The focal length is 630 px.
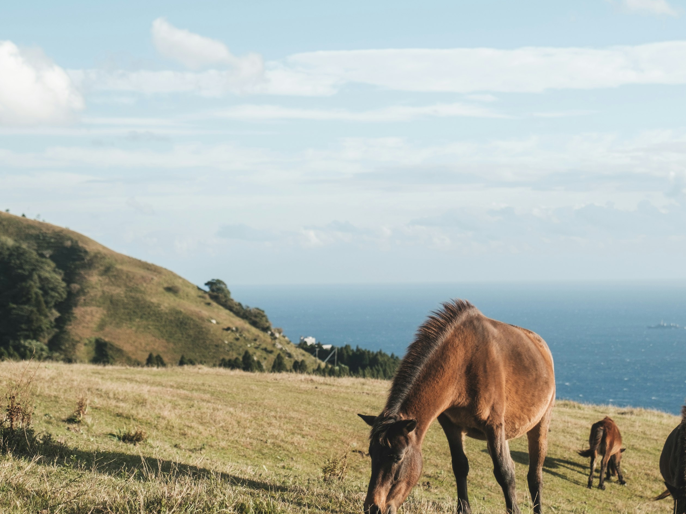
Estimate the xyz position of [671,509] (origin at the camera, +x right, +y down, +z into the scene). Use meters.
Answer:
(8.82, 6.82, 16.27)

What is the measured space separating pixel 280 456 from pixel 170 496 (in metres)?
9.12

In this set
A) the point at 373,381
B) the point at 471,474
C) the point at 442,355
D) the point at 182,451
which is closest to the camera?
the point at 442,355

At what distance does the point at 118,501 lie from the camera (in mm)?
5768

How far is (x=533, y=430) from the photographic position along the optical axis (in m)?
9.66

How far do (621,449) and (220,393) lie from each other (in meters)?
14.0

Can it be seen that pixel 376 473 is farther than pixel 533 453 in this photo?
No

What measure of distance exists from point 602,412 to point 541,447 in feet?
76.7

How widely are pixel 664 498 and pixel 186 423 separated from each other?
1314 centimetres

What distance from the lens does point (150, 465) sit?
10.1m

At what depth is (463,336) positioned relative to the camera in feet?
26.9

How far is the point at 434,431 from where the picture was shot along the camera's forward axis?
20.6 metres

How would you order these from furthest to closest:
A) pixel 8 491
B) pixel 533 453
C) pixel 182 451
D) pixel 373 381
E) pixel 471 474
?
pixel 373 381 → pixel 471 474 → pixel 182 451 → pixel 533 453 → pixel 8 491

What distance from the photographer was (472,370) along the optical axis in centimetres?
809

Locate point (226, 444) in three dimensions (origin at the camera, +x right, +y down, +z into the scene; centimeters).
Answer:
(-272, 444, 1482)

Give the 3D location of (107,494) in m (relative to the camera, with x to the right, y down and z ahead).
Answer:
(-2.27, 2.32, 6.15)

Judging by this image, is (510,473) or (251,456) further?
(251,456)

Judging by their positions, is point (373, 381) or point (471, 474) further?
point (373, 381)

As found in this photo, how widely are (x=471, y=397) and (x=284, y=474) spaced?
5438mm

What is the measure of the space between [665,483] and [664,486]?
35.2 feet

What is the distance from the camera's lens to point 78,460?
9.19 meters

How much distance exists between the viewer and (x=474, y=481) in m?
15.2

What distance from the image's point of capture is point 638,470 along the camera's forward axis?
1923 cm
